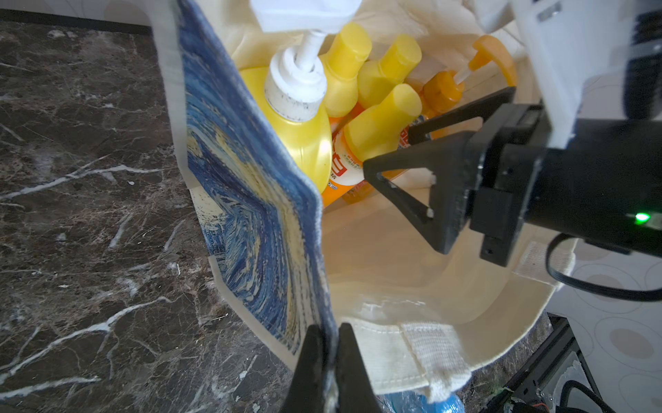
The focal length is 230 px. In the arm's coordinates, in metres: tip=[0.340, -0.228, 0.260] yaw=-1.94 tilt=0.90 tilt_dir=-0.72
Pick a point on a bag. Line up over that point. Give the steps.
Bag: pixel (279, 250)
Going straight down, the gripper lands at: (253, 310)
Error right in the picture ≈ -0.018 m, after correcting for the viewing angle (in raw pixels, the point is right of the landing spot)
Error up in the picture ≈ 0.037 m
Picture right, in the arm's axes = (cos(yaw), sin(yaw)) = (cos(-1.94), sin(-1.94)) = (-0.361, -0.933)
Picture up, in the arm's axes = (-sin(yaw), cos(yaw)) = (0.933, -0.361)
Move = error right × picture right + error up × picture up = -0.018 × (-0.361, -0.933) + 0.037 × (0.933, -0.361) = (0.041, 0.003) m
Goal = tip + move = (0.340, -0.228) + (0.041, 0.003) = (0.381, -0.225) m
Distance to move = √(0.041² + 0.003²) = 0.041 m
Lined up to begin with (within 0.02 m)? 0.041 ≥ 0.02, so no
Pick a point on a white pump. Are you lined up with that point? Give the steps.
White pump: pixel (295, 85)
Going straight down, the gripper lands at: (253, 310)
Error right in the picture ≈ -0.022 m, after correcting for the viewing angle (in raw pixels, the point is right of the landing spot)
Error up in the picture ≈ 0.114 m
Picture right, in the arm's axes = (cos(yaw), sin(yaw)) = (cos(-1.94), sin(-1.94)) = (-0.361, -0.933)
Picture up, in the arm's axes = (-sin(yaw), cos(yaw)) = (0.933, -0.361)
Move = error right × picture right + error up × picture up = -0.022 × (-0.361, -0.933) + 0.114 × (0.933, -0.361) = (0.114, -0.021) m
Goal = tip + move = (0.340, -0.228) + (0.114, -0.021) = (0.454, -0.249) m
Distance to move = √(0.114² + (-0.021)²) = 0.116 m
Lined up (within 0.02 m)? 0.116 ≥ 0.02, so no
